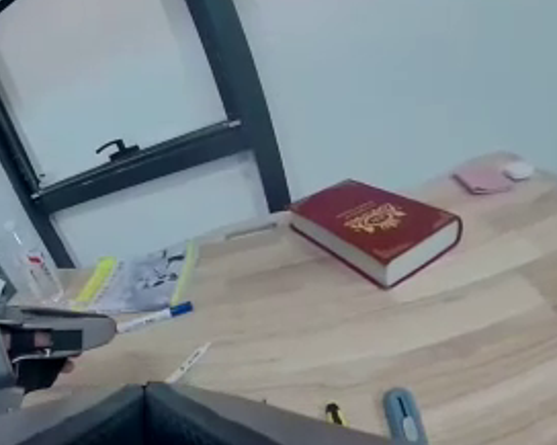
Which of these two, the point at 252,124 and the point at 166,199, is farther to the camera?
the point at 166,199

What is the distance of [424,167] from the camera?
1135 mm

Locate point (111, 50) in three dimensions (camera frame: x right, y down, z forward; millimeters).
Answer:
(-498, -583, 831)

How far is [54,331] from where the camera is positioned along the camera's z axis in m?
0.195

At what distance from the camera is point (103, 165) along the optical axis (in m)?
0.972

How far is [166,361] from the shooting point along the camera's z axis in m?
0.408

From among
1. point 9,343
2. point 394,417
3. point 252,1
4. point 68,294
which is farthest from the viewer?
point 252,1

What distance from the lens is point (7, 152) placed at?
834mm

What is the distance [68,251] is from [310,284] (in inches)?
43.39

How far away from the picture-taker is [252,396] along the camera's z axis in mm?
349

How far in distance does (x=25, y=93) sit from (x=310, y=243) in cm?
110.7

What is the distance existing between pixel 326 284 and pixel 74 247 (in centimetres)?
109.6

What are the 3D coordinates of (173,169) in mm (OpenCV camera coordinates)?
(-345, -184, 995)

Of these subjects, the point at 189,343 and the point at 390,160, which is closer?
the point at 189,343

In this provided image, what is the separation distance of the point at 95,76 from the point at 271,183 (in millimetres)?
697

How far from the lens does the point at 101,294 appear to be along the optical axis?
56.4 centimetres

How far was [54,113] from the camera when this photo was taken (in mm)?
878

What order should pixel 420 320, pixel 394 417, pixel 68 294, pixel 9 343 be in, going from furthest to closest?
pixel 68 294
pixel 420 320
pixel 394 417
pixel 9 343

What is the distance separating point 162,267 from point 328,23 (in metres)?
0.863

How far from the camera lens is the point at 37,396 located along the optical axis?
342mm

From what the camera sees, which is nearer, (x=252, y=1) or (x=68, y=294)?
(x=68, y=294)

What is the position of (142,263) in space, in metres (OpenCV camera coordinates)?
(-0.302, 0.095, 0.649)

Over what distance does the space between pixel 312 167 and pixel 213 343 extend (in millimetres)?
767
